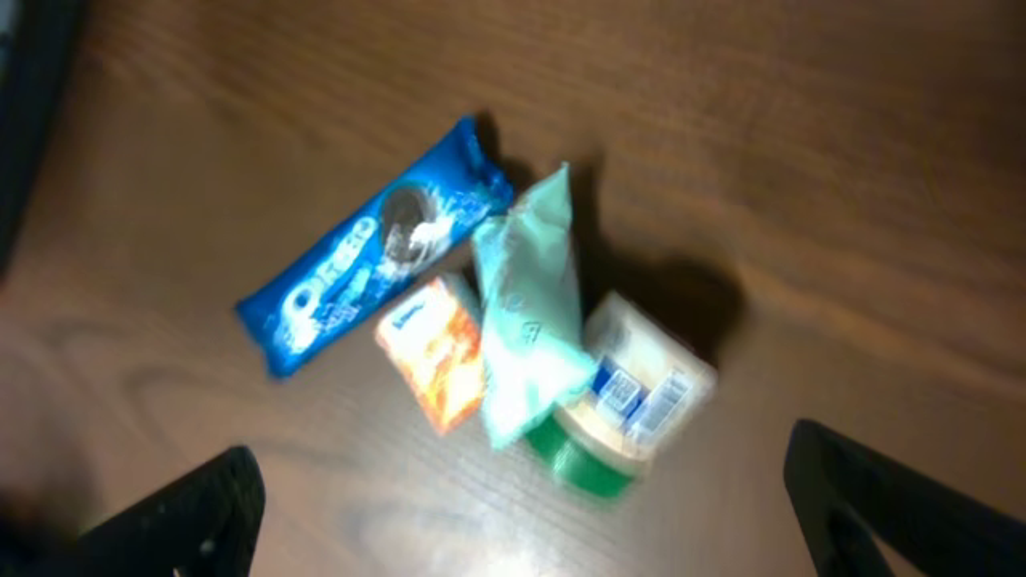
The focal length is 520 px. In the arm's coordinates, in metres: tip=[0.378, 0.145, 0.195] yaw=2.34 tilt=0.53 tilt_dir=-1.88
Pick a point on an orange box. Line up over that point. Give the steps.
Orange box: pixel (428, 329)
Spot straight below the gripper: (594, 378)
Offset right in the picture ≈ -0.097 m
Offset up in the picture ≈ 0.018 m
Picture right, in the arm's axes = (cos(yaw), sin(yaw)) = (cos(2.34), sin(2.34)) = (-0.696, 0.718)
Picture up, in the arm's axes = (-sin(yaw), cos(yaw)) = (-0.718, -0.696)
Move = offset right × picture right + offset up × picture up = -0.097 × (-0.696, 0.718) + 0.018 × (-0.718, -0.696) = (0.055, -0.082) m
Target = tip + move = (0.378, 0.145) + (0.055, -0.082) = (0.433, 0.063) m
Length of the move = √(0.055² + (-0.082)²) = 0.099 m
Already lined up (within 0.02 m)? 0.099 ≥ 0.02, so no
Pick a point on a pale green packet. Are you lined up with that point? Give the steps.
Pale green packet: pixel (539, 366)
Spot straight below the gripper: (594, 378)
Offset right in the picture ≈ -0.023 m
Offset up in the picture ≈ 0.005 m
Picture right, in the arm's axes = (cos(yaw), sin(yaw)) = (cos(2.34), sin(2.34)) = (-0.696, 0.718)
Picture up, in the arm's axes = (-sin(yaw), cos(yaw)) = (-0.718, -0.696)
Move = offset right × picture right + offset up × picture up = -0.023 × (-0.696, 0.718) + 0.005 × (-0.718, -0.696) = (0.012, -0.020) m
Target = tip + move = (0.378, 0.145) + (0.012, -0.020) = (0.390, 0.125) m
Length of the move = √(0.012² + (-0.020)²) = 0.023 m
Lined up (within 0.02 m)? 0.023 ≥ 0.02, so no
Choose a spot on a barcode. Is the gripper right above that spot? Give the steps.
Barcode: pixel (667, 395)
Spot straight below the gripper: (594, 378)
Offset right in the picture ≈ 0.031 m
Offset up in the picture ≈ -0.007 m
Picture right, in the arm's axes = (cos(yaw), sin(yaw)) = (cos(2.34), sin(2.34)) = (-0.696, 0.718)
Picture up, in the arm's axes = (-sin(yaw), cos(yaw)) = (-0.718, -0.696)
Move = offset right × picture right + offset up × picture up = 0.031 × (-0.696, 0.718) + (-0.007) × (-0.718, -0.696) = (-0.017, 0.027) m
Target = tip + move = (0.378, 0.145) + (-0.017, 0.027) = (0.361, 0.172) m
Length of the move = √((-0.017)² + 0.027²) = 0.032 m
Lined up (within 0.02 m)? 0.032 ≥ 0.02, so no
